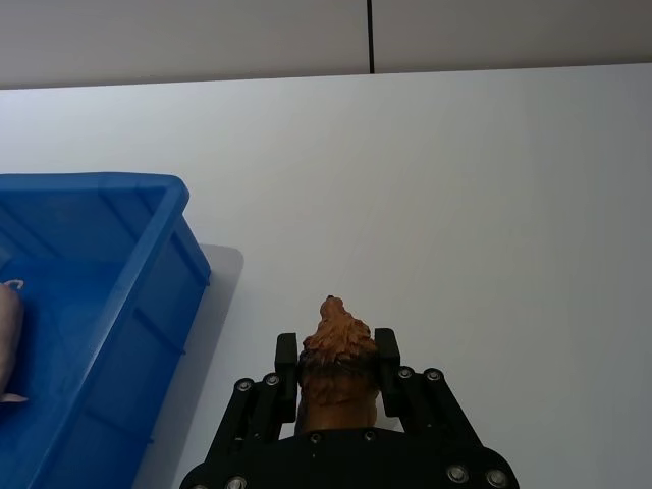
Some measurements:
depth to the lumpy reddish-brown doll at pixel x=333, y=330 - 16 centimetres
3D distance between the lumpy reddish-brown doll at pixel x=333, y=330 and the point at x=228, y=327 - 10 centimetres
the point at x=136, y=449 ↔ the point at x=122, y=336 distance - 6 centimetres
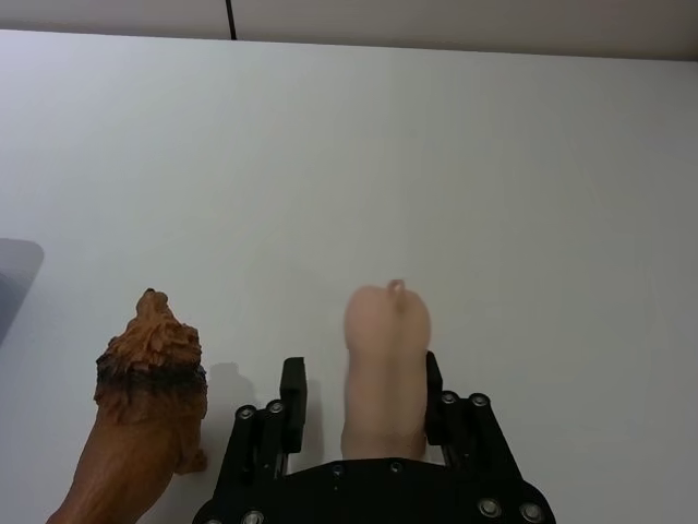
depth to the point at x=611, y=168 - 27 centimetres
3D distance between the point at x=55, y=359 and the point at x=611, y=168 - 33 centimetres
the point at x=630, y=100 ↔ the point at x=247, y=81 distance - 29 centimetres
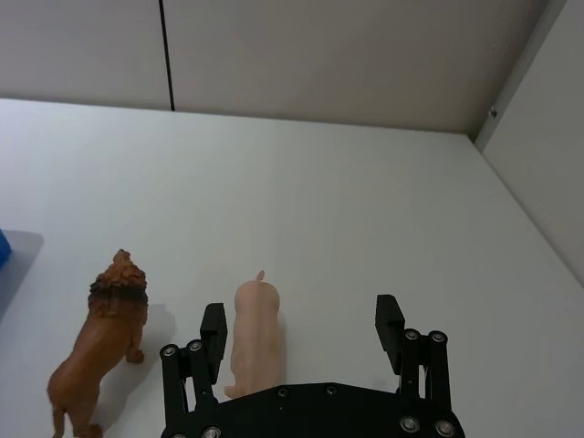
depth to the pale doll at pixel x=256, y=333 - 21 centimetres
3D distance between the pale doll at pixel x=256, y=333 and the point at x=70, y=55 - 41 centimetres
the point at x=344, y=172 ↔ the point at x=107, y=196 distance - 25 centimetres
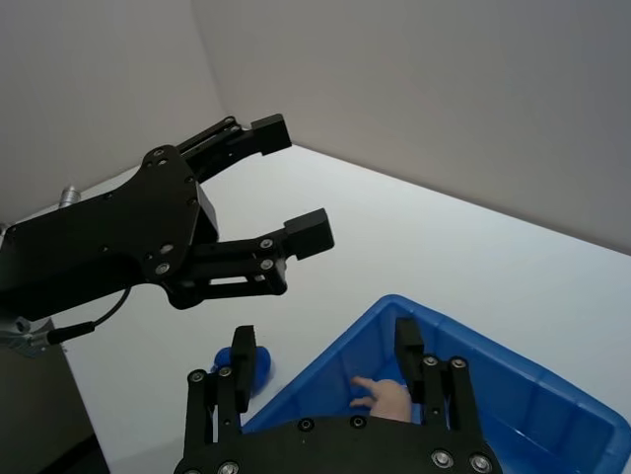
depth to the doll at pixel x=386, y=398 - 30 centimetres
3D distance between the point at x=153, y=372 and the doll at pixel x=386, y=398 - 26 centimetres
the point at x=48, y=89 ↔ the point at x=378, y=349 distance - 71 centimetres
